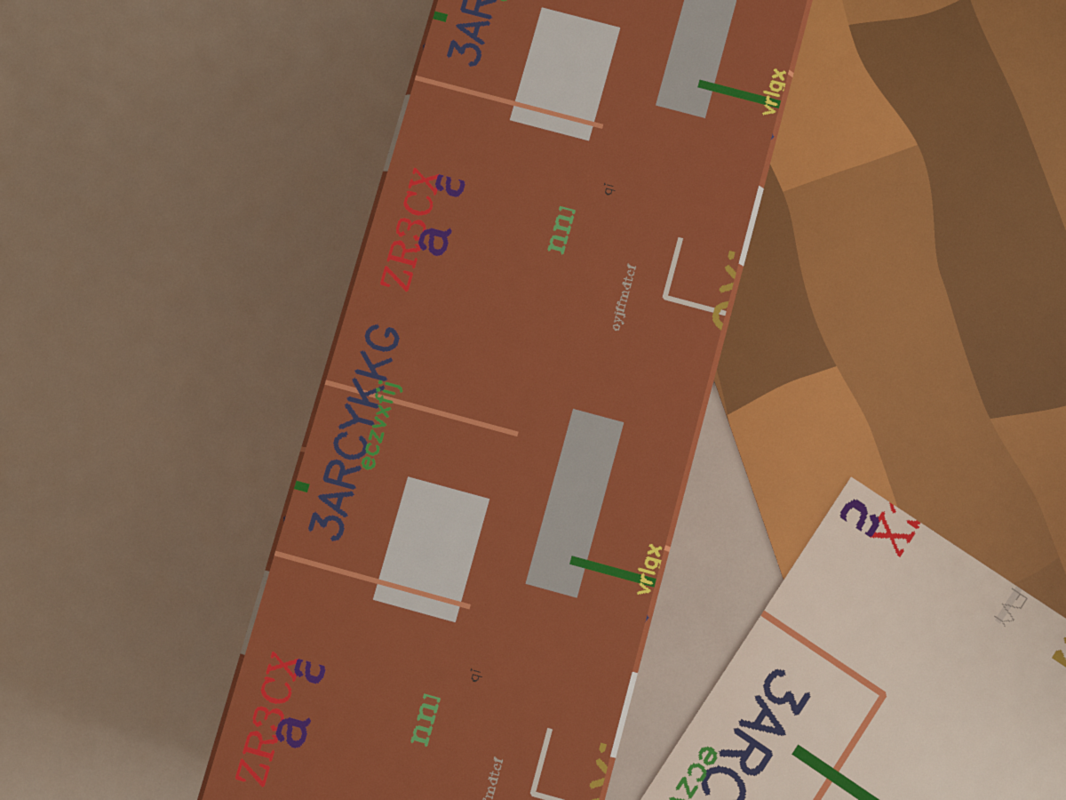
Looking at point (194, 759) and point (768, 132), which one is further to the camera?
point (194, 759)

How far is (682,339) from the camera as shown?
23.7 centimetres

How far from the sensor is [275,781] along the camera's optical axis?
0.747 feet

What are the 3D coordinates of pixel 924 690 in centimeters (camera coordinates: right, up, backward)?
(9.0, -6.6, -38.6)

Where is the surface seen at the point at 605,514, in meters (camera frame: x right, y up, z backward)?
(0.010, -0.016, -0.233)

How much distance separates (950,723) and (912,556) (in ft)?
0.13

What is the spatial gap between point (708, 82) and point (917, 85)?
7.14 inches

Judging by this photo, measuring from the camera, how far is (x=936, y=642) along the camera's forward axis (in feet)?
1.27

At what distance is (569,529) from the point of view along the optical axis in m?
0.23

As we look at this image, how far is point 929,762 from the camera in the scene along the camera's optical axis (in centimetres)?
38.3

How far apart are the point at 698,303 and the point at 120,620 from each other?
0.669ft

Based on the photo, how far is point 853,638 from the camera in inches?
15.26

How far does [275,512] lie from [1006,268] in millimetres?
182

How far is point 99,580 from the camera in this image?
391 millimetres

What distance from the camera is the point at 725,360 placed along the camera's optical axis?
398mm

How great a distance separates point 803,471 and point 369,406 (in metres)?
0.18

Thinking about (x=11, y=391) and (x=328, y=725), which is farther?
(x=11, y=391)

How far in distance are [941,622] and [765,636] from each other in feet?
0.13

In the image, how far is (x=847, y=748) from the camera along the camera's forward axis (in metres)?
0.38

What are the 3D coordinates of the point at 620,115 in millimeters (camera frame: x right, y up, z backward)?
(13, 41, -242)
